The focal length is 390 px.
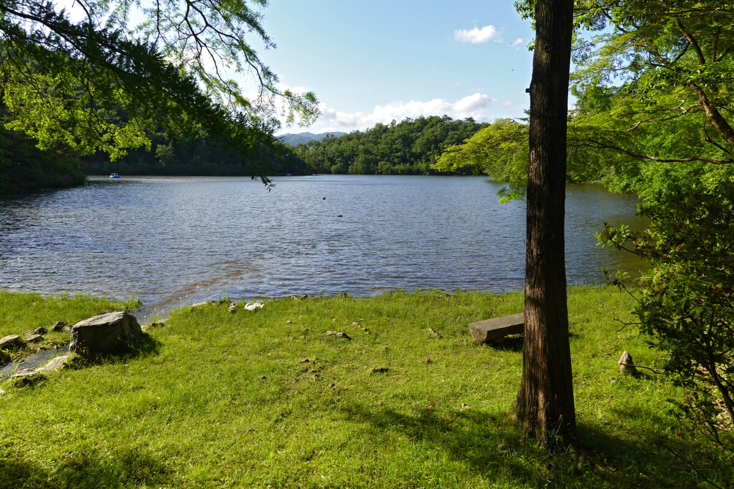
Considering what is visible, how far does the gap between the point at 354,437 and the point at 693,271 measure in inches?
164

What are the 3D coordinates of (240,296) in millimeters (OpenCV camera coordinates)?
(-4939, 2021, 15234)

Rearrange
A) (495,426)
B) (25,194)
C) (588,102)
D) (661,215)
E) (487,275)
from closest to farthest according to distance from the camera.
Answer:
(661,215) < (495,426) < (487,275) < (588,102) < (25,194)

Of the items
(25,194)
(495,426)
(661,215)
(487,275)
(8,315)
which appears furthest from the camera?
(25,194)

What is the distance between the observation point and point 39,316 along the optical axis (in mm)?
11258

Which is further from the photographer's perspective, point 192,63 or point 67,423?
point 192,63

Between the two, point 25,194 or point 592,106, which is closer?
point 592,106

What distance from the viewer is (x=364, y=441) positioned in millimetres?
4926

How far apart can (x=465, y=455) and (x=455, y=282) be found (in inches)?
522

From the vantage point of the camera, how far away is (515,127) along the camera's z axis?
12523 mm

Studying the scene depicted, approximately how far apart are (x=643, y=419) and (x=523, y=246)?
21821 mm

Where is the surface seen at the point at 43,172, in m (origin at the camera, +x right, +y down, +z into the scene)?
(-46.17, -10.24, 55.53)

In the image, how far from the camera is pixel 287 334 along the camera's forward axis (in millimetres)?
9945

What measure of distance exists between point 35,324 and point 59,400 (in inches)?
254

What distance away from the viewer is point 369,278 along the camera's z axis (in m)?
18.2

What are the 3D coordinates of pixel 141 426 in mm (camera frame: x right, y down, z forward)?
(-3060, 2471, 5289)

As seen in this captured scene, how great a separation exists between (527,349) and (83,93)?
7078 mm

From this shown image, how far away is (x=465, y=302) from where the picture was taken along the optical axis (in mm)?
13672

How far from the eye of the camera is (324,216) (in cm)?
4109

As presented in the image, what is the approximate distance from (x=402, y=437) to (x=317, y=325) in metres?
6.07

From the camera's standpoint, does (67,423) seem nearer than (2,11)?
No

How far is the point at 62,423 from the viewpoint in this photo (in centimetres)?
522

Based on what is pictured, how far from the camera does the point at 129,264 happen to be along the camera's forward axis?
63.3 feet
